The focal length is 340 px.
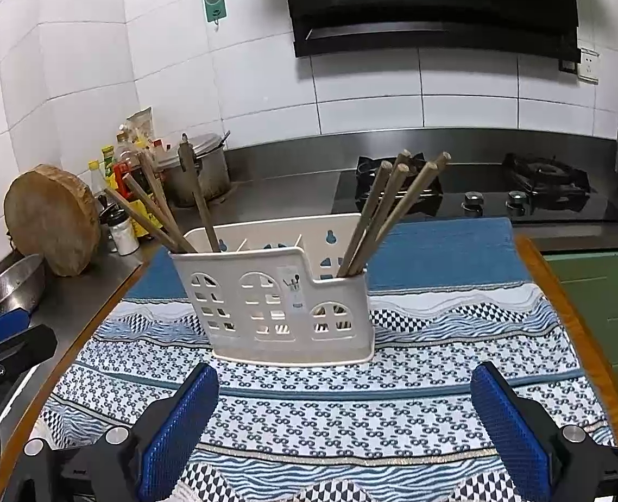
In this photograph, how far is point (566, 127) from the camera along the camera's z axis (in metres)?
0.842

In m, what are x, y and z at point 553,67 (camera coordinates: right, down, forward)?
(0.773, -0.630, 0.757)

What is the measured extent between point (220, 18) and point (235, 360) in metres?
1.049

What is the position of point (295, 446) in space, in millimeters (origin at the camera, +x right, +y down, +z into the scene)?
(-16, 175, 266)

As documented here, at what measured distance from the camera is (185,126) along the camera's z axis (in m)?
1.086

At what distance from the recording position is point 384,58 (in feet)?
2.899

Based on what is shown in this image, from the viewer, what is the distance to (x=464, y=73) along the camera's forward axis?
0.855 meters

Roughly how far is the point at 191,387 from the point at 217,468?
0.228 metres

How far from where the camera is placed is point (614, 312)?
0.568 meters

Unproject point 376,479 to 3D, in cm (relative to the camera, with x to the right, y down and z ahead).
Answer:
(5.1, 18.5, 22.2)

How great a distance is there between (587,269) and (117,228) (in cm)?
110.4

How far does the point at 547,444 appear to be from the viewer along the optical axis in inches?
2.21

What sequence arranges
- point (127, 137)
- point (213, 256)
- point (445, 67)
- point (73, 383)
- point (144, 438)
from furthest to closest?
point (445, 67), point (127, 137), point (73, 383), point (213, 256), point (144, 438)

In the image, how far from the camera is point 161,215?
28.2cm

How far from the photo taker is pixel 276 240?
0.348 meters

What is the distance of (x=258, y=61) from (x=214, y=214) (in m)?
0.519

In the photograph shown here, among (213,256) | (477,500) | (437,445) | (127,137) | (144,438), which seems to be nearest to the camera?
(144,438)

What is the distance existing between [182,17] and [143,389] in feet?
3.716

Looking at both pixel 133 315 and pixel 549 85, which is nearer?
pixel 133 315

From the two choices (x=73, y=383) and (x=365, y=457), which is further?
(x=73, y=383)

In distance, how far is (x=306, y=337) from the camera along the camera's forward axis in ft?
1.073

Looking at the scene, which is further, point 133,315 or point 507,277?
point 133,315

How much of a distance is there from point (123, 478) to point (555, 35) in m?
1.233
